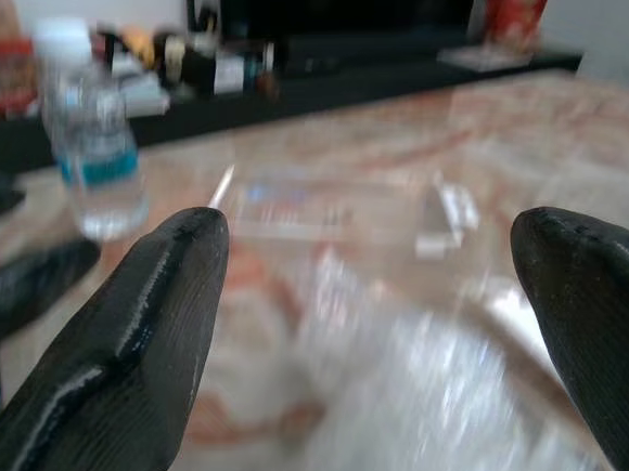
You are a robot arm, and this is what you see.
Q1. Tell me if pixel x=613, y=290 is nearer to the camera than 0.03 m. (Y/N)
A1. N

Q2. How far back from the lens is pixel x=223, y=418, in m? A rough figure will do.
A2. ~0.19 m

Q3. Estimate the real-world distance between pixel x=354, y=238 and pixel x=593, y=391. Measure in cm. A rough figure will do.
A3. ~25 cm

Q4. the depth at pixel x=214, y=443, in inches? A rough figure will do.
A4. ~7 in

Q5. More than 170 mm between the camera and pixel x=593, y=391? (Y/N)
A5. N

